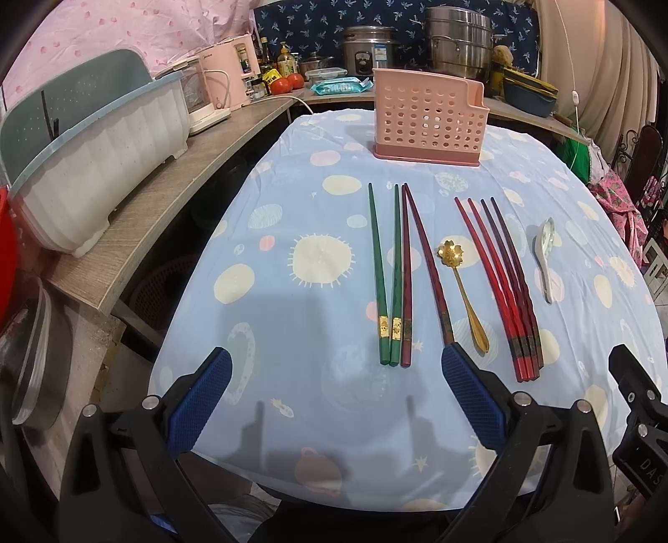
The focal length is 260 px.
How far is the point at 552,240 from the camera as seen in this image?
0.800 feet

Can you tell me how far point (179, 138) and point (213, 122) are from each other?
19.2cm

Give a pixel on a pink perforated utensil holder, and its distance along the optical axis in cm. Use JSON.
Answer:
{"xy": [429, 119], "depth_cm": 31.7}

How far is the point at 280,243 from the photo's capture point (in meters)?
0.28

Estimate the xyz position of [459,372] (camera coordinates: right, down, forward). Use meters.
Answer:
(0.052, 0.042, 0.091)

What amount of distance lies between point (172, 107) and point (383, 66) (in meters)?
0.84

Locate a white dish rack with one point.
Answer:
(92, 167)

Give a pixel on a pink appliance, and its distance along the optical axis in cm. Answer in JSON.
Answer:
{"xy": [226, 79], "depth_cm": 55.3}

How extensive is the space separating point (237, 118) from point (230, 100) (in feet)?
0.49

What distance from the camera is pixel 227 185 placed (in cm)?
63.6

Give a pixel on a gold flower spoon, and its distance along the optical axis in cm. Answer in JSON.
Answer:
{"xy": [461, 293], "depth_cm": 21.9}

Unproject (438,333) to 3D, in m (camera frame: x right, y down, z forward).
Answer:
(0.086, 0.051, 0.197)

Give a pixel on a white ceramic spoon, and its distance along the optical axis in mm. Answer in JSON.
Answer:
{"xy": [542, 256], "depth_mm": 226}

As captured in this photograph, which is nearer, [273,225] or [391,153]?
[273,225]

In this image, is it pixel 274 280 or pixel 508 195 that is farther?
pixel 508 195

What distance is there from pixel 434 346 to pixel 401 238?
12.3 centimetres

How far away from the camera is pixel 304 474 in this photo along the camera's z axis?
0.14 m

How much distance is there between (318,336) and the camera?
0.677 ft

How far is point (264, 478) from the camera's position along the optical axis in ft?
0.45

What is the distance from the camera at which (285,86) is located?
0.77 meters

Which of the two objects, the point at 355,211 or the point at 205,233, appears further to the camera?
the point at 205,233

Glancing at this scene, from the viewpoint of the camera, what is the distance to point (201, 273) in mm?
267
